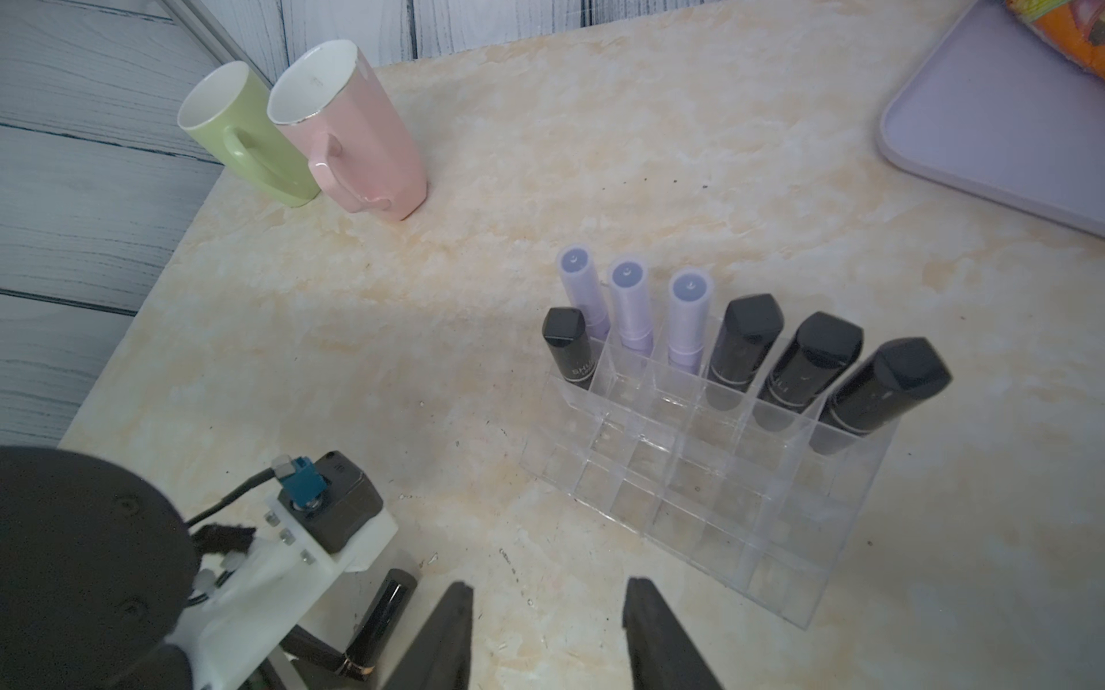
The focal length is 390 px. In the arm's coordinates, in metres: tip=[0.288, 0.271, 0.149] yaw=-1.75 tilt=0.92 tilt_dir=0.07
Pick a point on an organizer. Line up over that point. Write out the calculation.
Organizer: at (718, 508)
Where the gripper would land: (623, 569)
Gap right in the image ~ 0.054 m
Gap up in the image ~ 0.029 m
Image right, in the arm's axes = (cos(yaw), sin(yaw)) = (cos(-1.75), sin(-1.75)) = (-0.178, -0.984)
Image up, in the arm's axes = (-sin(yaw), cos(yaw)) = (0.984, -0.178)
Move = gap right * image right + gap up * image up = 0.054 * (-0.178, -0.984) + 0.029 * (0.984, -0.178) = (0.019, -0.058) m
New position = tip + move = (0.288, 0.271) + (0.019, -0.058) = (0.307, 0.213) m
Length of the move = sqrt(0.019**2 + (-0.058)**2) = 0.061 m
Lined up before the move (within 0.02 m)? 0.061 >= 0.02, so no
